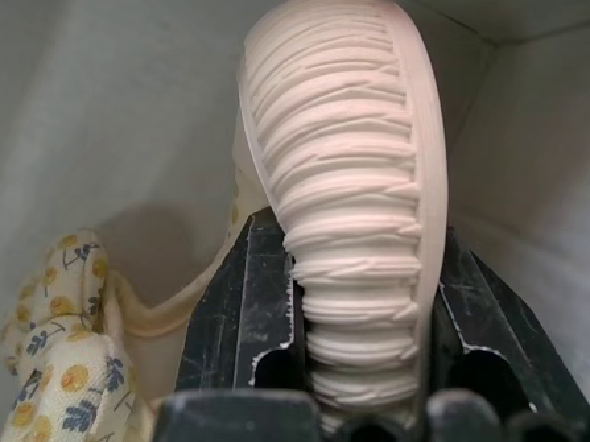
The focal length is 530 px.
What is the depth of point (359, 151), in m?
0.065
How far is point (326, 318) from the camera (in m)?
0.064
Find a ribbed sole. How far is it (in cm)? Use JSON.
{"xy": [337, 82], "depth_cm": 6.9}
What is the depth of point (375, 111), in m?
0.067
